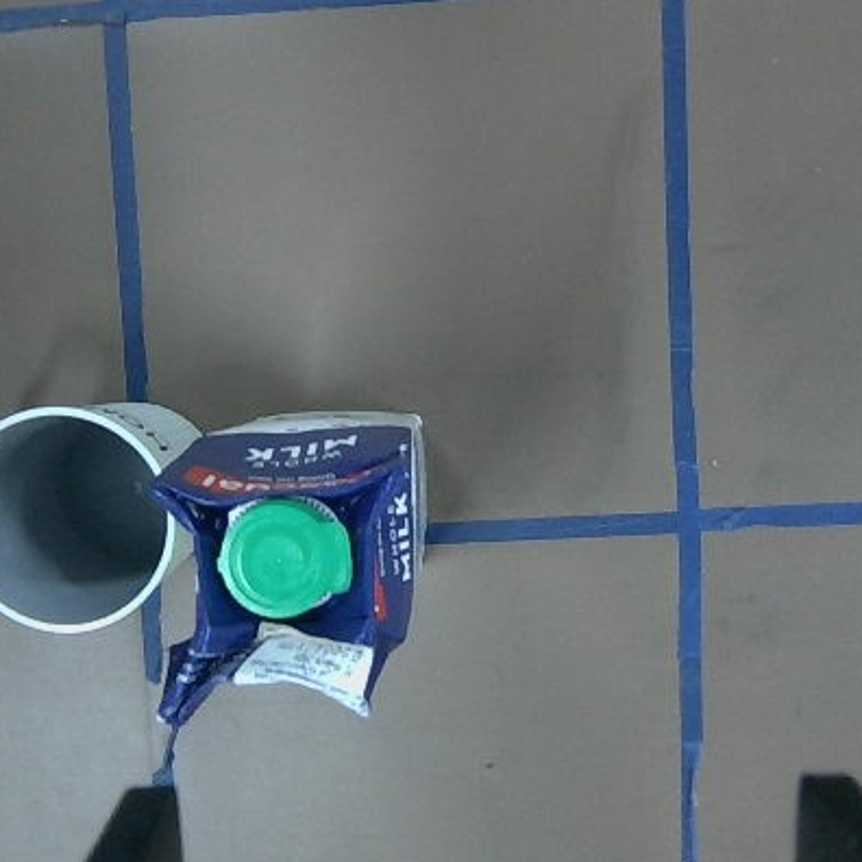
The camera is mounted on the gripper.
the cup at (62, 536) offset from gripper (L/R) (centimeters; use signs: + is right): -16
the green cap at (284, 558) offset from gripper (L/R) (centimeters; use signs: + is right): -4
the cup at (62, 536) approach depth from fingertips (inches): 11
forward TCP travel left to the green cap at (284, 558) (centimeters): 10
